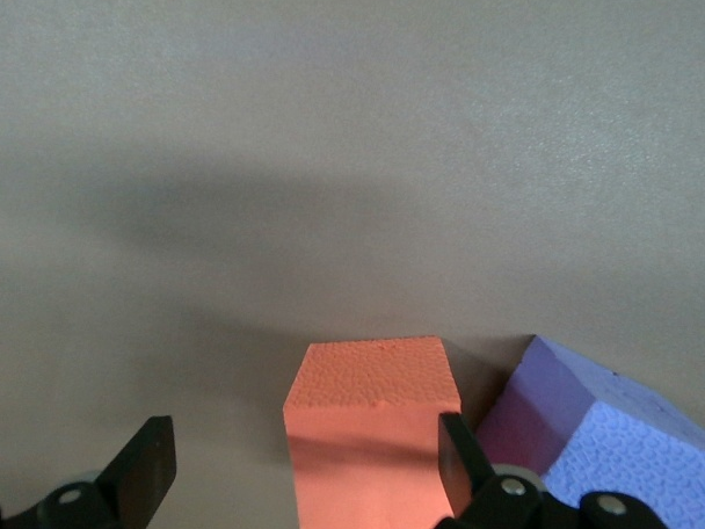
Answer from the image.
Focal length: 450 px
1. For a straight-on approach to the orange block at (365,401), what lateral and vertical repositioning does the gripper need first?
2 centimetres right and 1 centimetre up
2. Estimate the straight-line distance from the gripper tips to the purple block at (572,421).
9 centimetres
